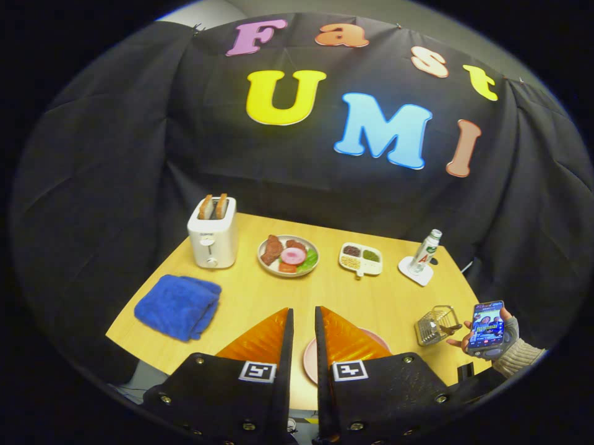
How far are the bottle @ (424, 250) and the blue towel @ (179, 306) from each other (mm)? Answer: 761 mm
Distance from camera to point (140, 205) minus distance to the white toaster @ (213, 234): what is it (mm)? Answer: 189 mm
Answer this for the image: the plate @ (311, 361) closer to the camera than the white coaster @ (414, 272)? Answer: yes
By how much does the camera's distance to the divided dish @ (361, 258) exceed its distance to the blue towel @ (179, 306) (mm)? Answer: 334 mm
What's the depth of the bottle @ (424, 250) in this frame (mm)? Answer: 604 mm
